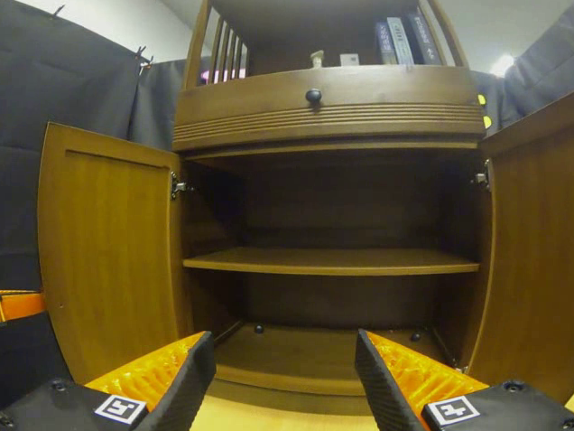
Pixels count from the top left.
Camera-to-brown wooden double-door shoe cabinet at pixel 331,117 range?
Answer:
45.5 cm
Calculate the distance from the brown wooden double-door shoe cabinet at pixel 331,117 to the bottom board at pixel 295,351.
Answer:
61.3 cm
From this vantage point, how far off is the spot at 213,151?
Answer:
51.7 cm
